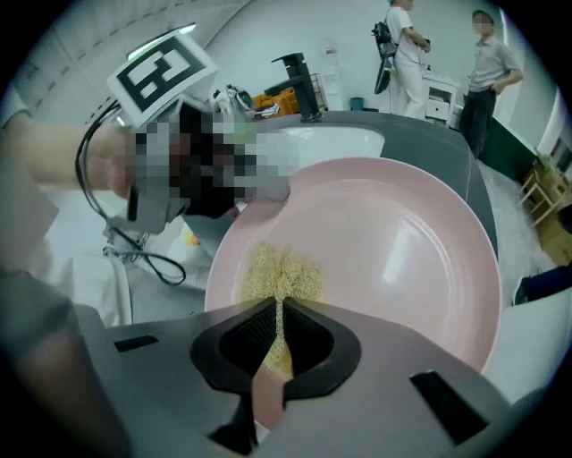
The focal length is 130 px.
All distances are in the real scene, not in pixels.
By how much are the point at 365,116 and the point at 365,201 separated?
0.939ft

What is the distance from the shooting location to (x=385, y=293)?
0.330 feet

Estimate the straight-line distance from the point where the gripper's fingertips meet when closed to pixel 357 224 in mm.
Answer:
102

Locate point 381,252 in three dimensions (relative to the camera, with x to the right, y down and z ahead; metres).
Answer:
(0.091, 0.021, 0.114)

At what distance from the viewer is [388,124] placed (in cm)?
20.0

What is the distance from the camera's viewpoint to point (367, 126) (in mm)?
219

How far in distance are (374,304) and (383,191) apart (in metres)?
0.113

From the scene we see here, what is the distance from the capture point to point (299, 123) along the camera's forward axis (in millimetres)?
320

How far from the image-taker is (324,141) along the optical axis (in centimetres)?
26.1

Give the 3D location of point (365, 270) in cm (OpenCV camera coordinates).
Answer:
(7.4, 3.8, 11.4)

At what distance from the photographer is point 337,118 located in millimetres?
271

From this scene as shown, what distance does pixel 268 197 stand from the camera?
0.447ft

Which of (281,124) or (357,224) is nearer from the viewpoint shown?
(357,224)

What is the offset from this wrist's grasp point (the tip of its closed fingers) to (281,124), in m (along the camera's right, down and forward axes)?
(-0.007, -0.389, 0.259)

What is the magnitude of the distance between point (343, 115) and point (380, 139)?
14.7 cm

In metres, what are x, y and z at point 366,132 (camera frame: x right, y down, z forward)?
(0.166, -0.202, 0.219)

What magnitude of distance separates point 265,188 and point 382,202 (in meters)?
0.120

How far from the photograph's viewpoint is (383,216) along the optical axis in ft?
0.391

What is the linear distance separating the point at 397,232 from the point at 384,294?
0.201 feet

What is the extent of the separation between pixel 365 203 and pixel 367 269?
6.7 cm

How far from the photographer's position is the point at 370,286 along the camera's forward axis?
107 millimetres
